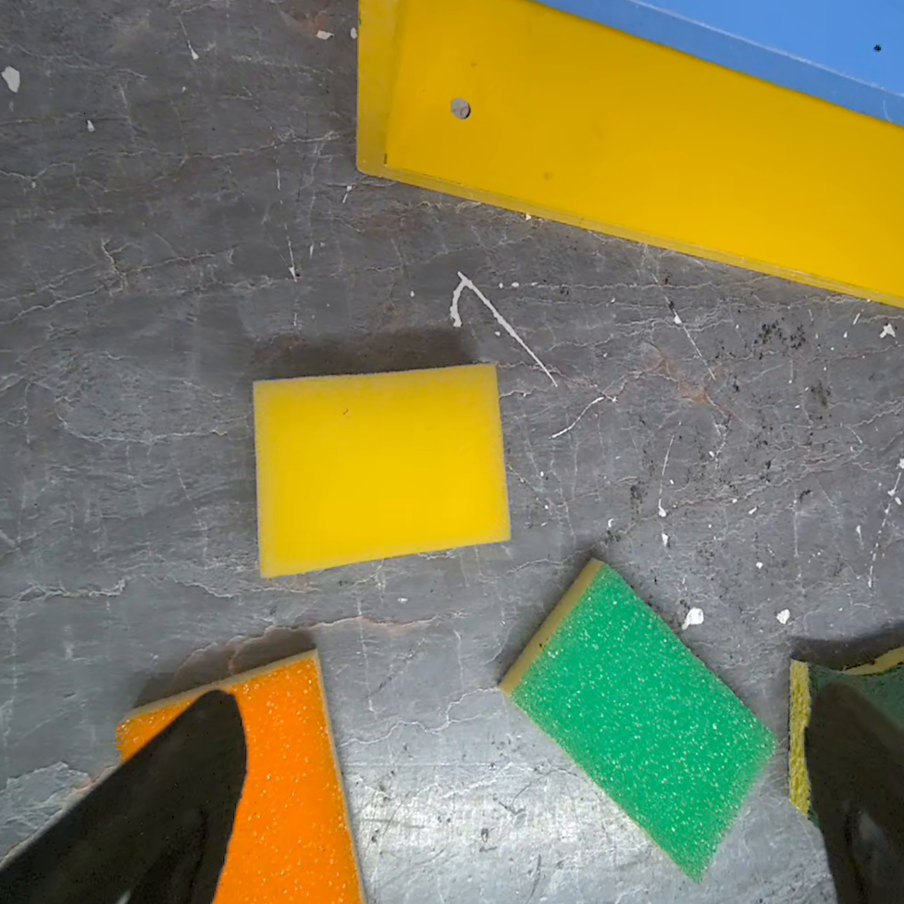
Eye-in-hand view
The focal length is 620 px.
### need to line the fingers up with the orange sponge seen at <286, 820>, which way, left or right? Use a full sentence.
The orange sponge seen at <286, 820> lies to the gripper's left.

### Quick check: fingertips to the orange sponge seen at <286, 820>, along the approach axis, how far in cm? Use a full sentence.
Along the tool axis, the orange sponge seen at <286, 820> sits beyond the tool tip by 7.8 centimeters.

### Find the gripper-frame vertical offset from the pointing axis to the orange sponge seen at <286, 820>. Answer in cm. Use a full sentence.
The up/down move of the end effector in its own frame that lines it up with the orange sponge seen at <286, 820> is 15.5 centimeters down.

